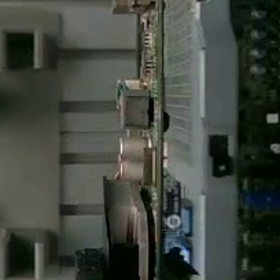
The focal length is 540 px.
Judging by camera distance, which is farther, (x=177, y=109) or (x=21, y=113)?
(x=21, y=113)

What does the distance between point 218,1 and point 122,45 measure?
0.158 meters

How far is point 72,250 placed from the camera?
41.8cm

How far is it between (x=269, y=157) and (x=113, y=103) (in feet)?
0.404

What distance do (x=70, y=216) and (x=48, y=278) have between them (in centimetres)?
5.0

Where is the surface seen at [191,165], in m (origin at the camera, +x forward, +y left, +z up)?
(0.278, -0.026, -0.013)

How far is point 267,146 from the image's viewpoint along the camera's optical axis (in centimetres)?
40.6

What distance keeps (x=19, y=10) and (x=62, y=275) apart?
0.204m

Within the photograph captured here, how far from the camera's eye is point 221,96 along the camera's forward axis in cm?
25.1

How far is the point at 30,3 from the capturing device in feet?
1.322

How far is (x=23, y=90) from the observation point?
0.403m

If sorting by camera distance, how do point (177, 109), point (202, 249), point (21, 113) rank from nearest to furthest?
point (202, 249) < point (177, 109) < point (21, 113)

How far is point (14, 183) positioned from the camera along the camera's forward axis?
0.407 meters

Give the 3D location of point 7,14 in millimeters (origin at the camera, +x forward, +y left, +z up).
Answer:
(399, 100, 95)

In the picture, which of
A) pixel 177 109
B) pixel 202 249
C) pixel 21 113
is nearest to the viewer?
pixel 202 249

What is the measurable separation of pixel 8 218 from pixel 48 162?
0.170 feet

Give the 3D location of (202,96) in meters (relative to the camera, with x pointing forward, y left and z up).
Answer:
(0.251, -0.029, 0.020)

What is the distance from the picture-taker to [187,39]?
0.283m

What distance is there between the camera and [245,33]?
1.314 ft

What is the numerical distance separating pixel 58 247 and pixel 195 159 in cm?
18.9

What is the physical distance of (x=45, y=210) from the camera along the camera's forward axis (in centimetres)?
41.1

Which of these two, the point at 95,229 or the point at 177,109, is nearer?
the point at 177,109
